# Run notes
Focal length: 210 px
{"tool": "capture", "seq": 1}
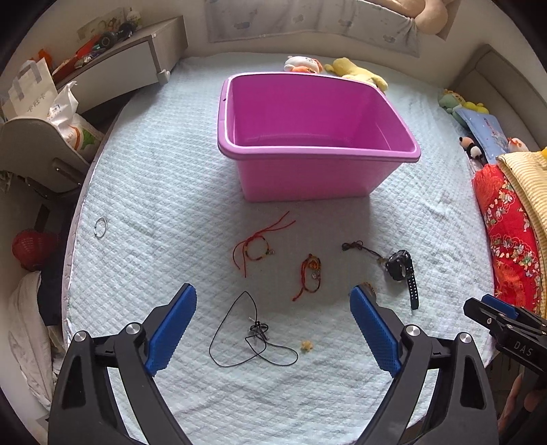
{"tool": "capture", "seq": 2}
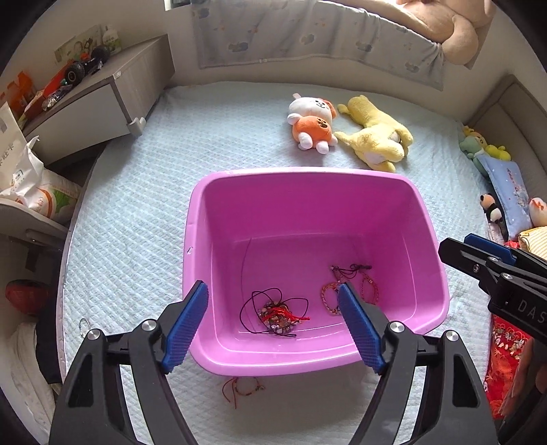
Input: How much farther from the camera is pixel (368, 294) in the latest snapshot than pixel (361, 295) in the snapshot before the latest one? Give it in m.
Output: 0.301 metres.
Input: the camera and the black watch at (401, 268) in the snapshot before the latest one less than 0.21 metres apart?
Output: No.
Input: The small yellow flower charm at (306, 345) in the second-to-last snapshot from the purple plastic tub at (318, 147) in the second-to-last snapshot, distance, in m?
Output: 0.335 metres.
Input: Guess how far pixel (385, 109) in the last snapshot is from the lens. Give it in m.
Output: 0.708 metres.
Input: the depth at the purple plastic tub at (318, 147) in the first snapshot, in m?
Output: 0.275 metres.
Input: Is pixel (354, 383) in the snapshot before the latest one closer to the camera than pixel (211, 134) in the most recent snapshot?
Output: Yes.
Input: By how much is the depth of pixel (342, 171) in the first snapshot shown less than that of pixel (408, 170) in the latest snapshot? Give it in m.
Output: 0.226 metres.
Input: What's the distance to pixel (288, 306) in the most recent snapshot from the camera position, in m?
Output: 0.385 metres.
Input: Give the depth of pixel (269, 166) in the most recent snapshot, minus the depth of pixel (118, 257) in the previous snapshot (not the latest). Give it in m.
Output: 0.138 metres.
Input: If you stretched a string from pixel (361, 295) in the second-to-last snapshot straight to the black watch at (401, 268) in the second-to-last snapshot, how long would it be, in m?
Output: 0.344 metres.
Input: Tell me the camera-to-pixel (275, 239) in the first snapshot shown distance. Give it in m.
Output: 0.419 metres.
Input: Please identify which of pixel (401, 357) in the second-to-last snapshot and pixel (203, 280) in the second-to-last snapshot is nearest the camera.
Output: Pixel (401, 357) in the second-to-last snapshot.
